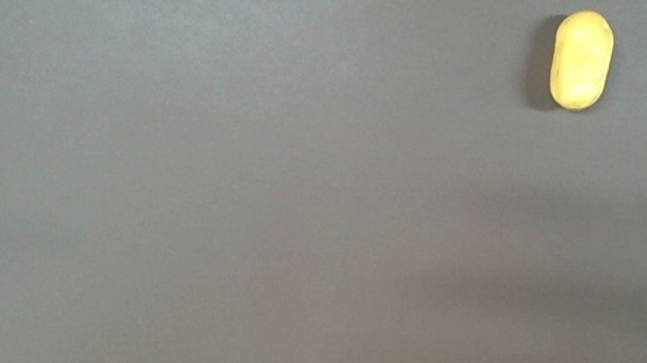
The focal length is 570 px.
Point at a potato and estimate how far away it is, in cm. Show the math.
Location: (581, 60)
Endpoints: (573, 109), (589, 11)
Size in the image = sqrt((589 - 573)**2 + (109 - 11)**2) = 99 px
Real size ~ 8.9 cm
Distance from the camera = focal length * real size / size in the image = 570 * 8.9 / 99 = 51.2 cm
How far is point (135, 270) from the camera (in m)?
0.658
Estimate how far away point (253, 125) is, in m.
0.607
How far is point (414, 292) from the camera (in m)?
0.648
